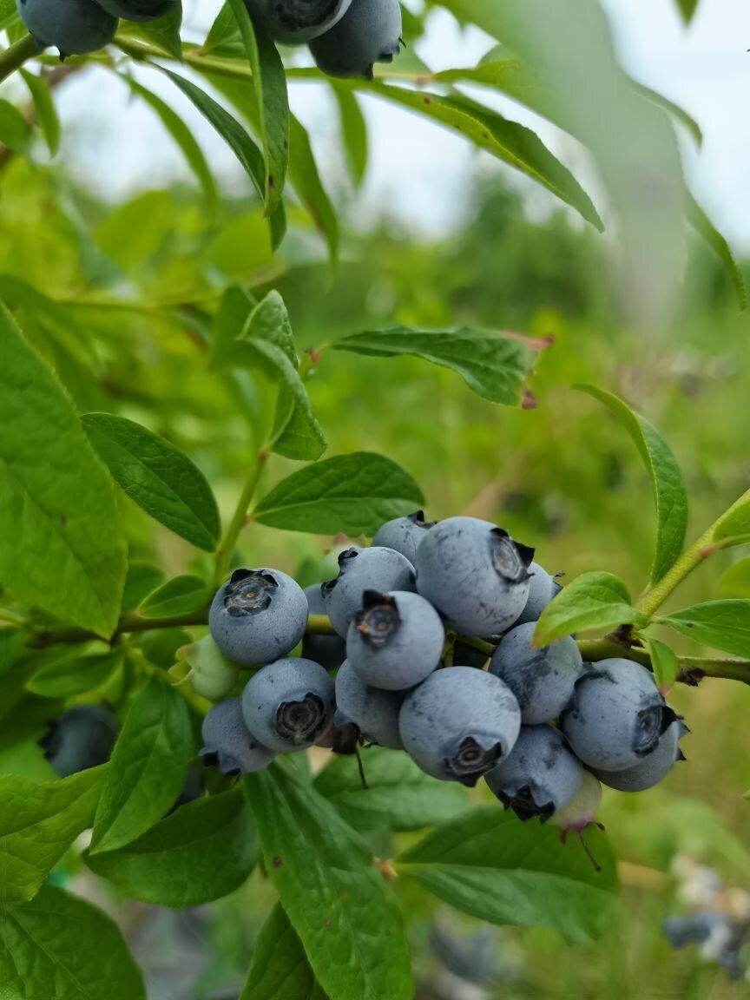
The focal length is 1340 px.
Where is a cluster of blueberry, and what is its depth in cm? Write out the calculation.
Position in the image: (422, 683)
Edges: (210, 619), (682, 731)
Apparent span = sqrt((682 - 210)**2 + (731 - 619)**2) = 485 px
Physical span ~ 6.2 cm
Depth = focal length * physical span / apparent span = 1340 * 6.2 / 485 = 17.1 cm
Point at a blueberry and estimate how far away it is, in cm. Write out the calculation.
Position in the image: (459, 724)
Edges: (403, 743), (517, 704)
Apparent span = sqrt((517 - 403)**2 + (743 - 704)**2) = 120 px
Physical span ~ 1.5 cm
Depth = focal length * physical span / apparent span = 1340 * 1.5 / 120 = 16.8 cm
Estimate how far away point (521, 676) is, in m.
0.169
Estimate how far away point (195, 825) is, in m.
0.213
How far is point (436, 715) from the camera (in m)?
0.164
